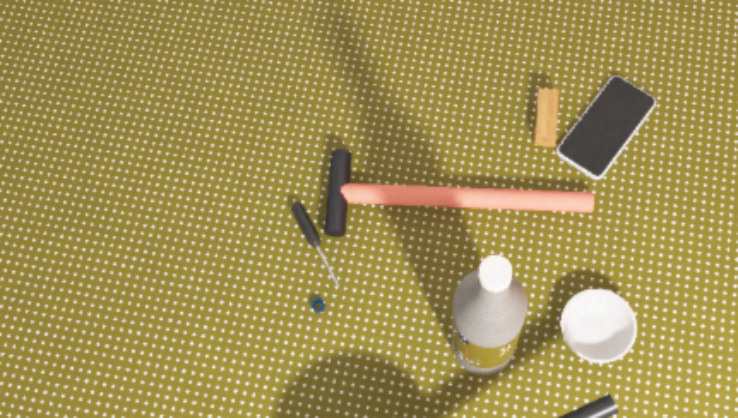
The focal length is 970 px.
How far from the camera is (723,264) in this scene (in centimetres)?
118.3

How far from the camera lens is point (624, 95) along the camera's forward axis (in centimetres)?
126.2

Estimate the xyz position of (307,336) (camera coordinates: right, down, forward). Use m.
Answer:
(-0.075, 0.155, 1.189)

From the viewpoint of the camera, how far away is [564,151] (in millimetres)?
1241

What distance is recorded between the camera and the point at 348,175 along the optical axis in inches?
48.75

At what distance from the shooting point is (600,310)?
116.9cm

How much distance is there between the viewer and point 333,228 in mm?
1207

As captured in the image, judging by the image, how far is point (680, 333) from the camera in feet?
3.80

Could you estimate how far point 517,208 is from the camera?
121.1 centimetres

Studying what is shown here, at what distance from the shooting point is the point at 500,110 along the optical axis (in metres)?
1.28

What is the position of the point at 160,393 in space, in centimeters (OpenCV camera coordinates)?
(-25.0, 22.0, 117.8)
